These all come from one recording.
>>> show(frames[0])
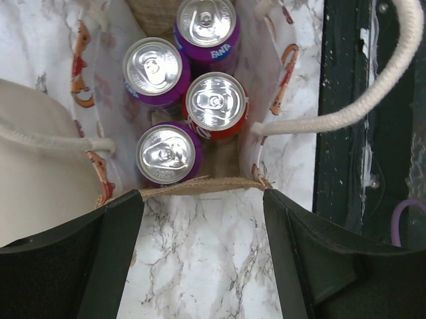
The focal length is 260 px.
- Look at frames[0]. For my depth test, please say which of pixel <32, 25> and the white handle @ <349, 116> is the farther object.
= pixel <32, 25>
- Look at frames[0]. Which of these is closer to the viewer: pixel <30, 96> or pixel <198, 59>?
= pixel <30, 96>
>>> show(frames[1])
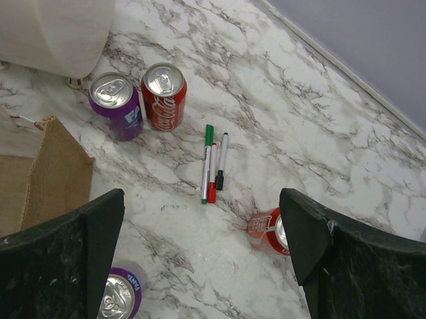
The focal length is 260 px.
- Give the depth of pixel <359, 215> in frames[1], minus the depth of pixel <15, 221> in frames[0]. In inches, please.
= 13.0
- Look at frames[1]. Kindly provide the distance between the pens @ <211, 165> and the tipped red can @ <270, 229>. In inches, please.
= 6.2
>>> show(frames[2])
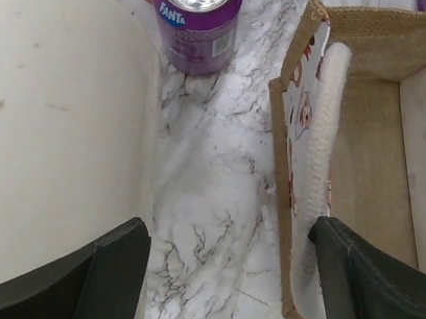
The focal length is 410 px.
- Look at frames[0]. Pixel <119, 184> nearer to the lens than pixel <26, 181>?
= no
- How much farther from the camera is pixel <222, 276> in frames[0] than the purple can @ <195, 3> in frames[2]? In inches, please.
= 2.8
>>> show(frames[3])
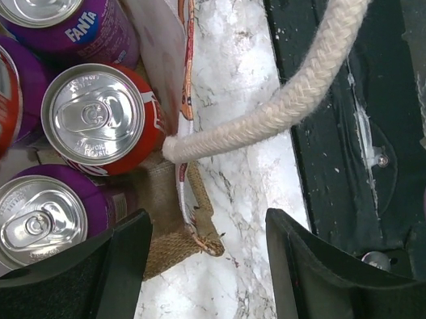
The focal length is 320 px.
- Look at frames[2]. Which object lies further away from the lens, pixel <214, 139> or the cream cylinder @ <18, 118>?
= pixel <214, 139>
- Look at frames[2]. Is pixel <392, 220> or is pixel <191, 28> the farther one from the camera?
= pixel <392, 220>
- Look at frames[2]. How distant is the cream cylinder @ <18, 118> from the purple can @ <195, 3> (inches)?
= 6.6
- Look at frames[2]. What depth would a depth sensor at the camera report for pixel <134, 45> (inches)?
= 7.8
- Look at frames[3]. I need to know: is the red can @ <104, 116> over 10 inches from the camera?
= no
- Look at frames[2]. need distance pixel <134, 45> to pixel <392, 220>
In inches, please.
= 11.3
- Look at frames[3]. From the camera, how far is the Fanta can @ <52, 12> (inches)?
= 6.8
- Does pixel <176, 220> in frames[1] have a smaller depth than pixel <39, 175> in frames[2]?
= no
